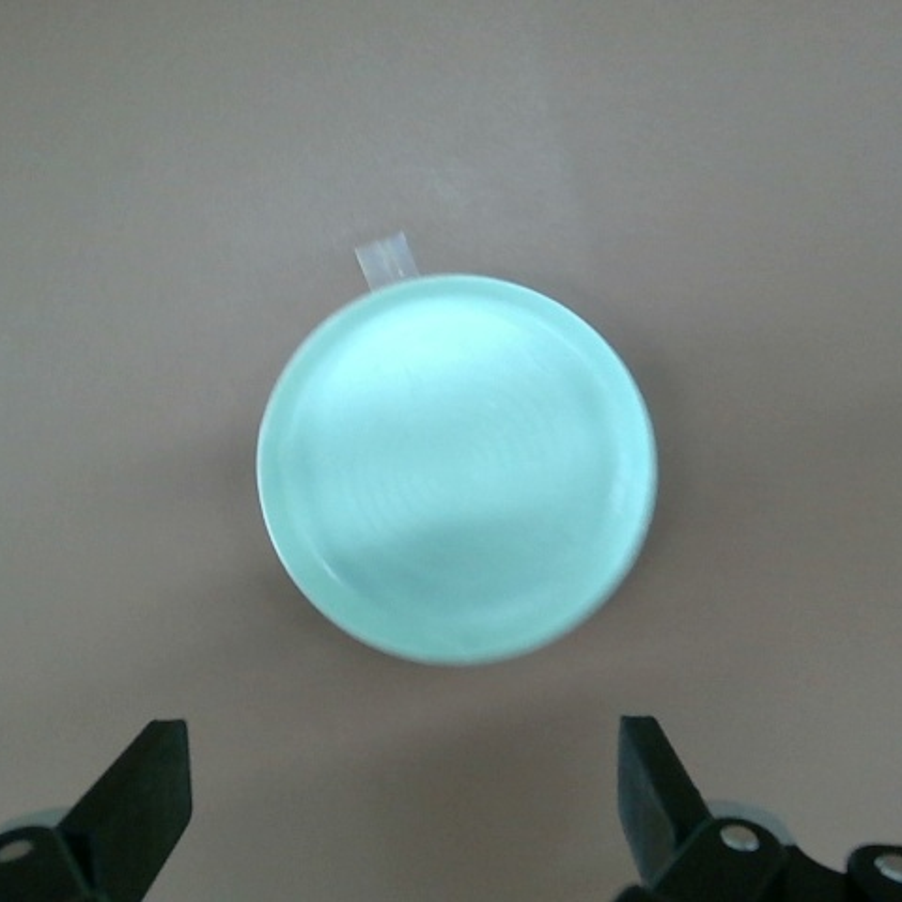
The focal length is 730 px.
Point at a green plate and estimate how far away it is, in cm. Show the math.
Pixel: (457, 455)
Edge pixels: (258, 470), (654, 470)
Apparent size = 654 - 258 = 396 px
Real size ≈ 18.9 cm
Depth = focal length × real size / apparent size = 730 × 18.9 / 396 = 34.8 cm
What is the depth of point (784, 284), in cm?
33.9
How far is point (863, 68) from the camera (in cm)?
31.9
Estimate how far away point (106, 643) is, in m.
0.366
